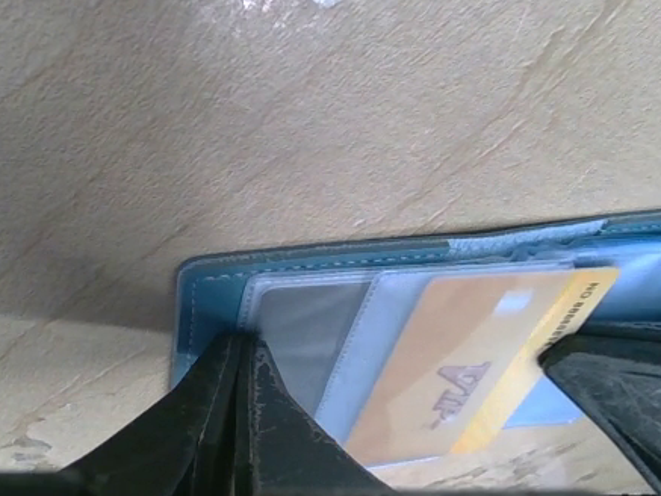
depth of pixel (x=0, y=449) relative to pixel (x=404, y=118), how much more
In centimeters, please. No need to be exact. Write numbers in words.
four centimetres
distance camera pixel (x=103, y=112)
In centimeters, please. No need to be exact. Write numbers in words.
nine centimetres
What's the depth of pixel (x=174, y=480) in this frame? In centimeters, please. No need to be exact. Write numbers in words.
seven centimetres
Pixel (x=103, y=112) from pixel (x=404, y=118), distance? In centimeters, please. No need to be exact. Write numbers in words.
five centimetres
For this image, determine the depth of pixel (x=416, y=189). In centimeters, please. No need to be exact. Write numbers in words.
thirteen centimetres
